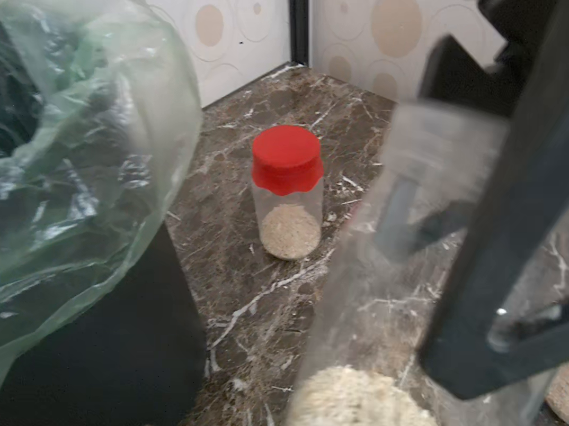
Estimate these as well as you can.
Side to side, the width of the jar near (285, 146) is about 68 mm.
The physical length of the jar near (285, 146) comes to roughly 137 mm.
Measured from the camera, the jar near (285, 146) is 333 mm away.
